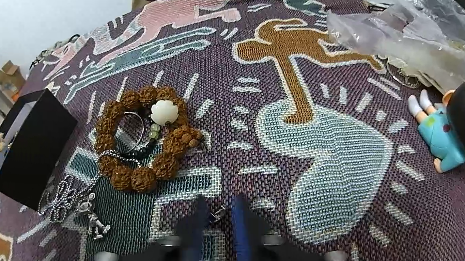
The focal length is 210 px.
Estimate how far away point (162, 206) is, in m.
0.136
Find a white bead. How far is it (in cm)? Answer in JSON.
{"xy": [164, 111], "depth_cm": 13.8}
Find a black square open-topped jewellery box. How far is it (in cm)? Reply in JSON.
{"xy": [37, 127], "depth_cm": 15.2}
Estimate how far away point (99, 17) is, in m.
1.266
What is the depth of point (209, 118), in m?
0.169
